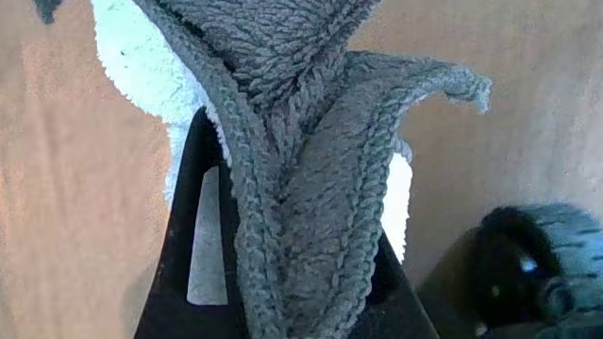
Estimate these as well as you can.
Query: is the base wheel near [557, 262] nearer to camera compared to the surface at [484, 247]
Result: yes
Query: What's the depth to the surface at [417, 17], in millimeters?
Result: 479 mm
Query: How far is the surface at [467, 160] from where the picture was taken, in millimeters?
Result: 552 mm
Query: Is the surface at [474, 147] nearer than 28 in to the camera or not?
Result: yes
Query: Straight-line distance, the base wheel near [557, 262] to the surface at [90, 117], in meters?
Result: 0.366 m
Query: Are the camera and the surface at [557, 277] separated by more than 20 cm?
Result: yes
